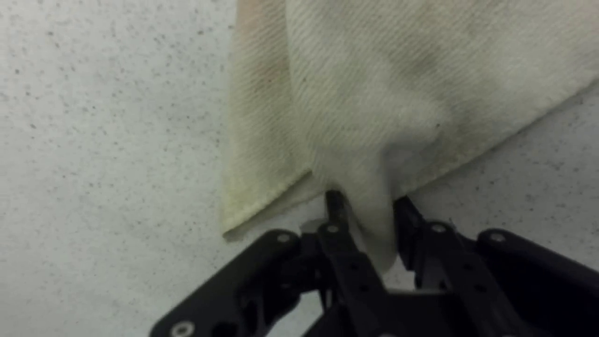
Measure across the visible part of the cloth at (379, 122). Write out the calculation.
Actual size ≈ 12.1 cm
Opposite edges: (226, 122), (531, 122)
Apparent size = 531 - 226 = 305 px
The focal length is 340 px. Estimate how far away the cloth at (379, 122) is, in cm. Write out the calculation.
Depth = focal length · actual size / apparent size = 340 · 12.1 / 305 = 13.5 cm
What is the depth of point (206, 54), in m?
0.147
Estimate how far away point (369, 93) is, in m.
0.127
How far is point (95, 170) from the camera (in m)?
0.186
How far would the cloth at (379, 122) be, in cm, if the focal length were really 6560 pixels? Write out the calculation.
Depth = focal length · actual size / apparent size = 6560 · 12.1 / 305 = 260.2 cm
